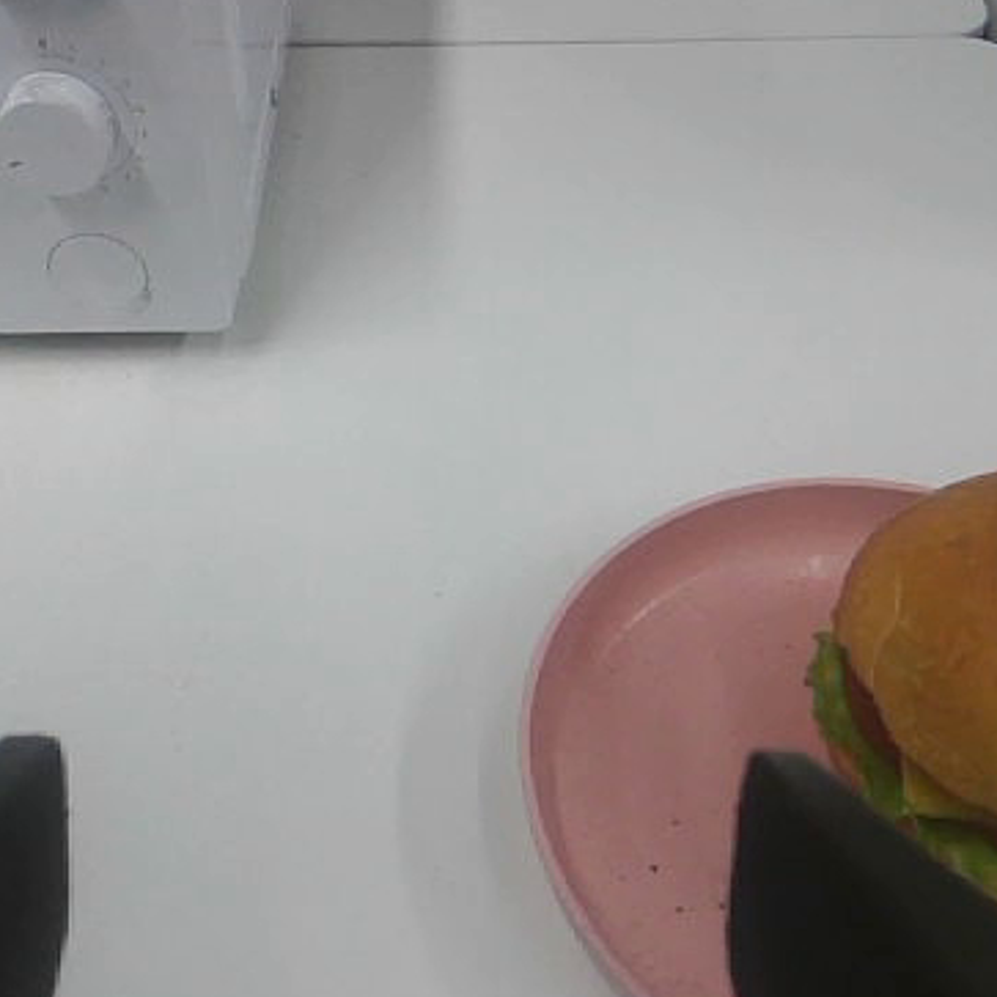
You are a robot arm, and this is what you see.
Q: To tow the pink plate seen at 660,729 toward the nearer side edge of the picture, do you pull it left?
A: no
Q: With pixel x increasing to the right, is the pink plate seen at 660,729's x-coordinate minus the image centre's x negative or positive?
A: positive
